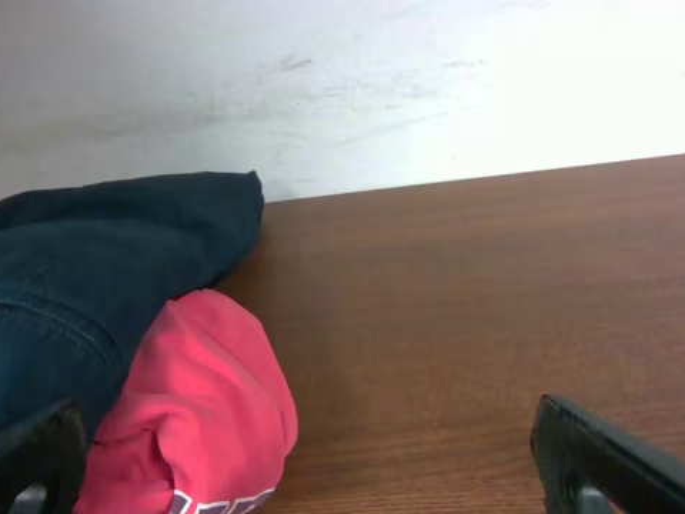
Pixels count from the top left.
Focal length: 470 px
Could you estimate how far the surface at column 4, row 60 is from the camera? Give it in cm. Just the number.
52.6
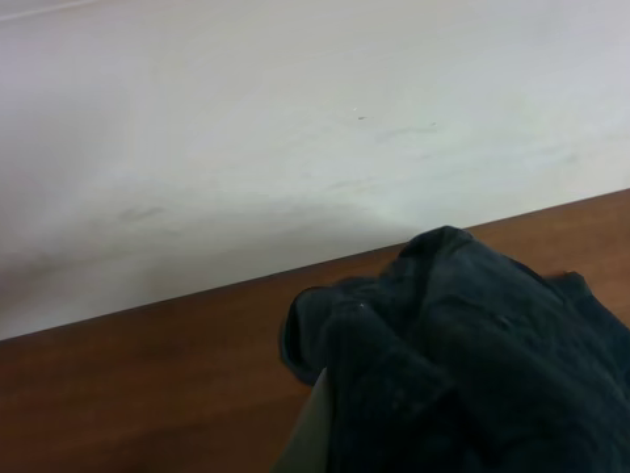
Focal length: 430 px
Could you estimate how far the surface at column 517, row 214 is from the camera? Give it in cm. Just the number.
53.8
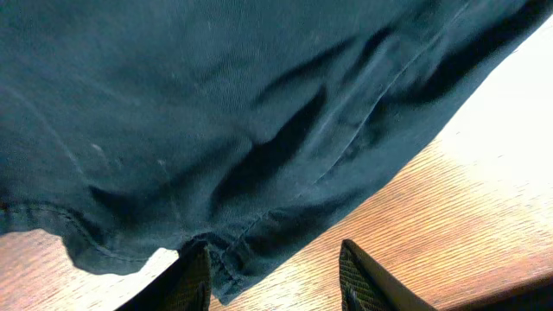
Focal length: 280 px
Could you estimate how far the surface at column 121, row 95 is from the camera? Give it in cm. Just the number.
9.0
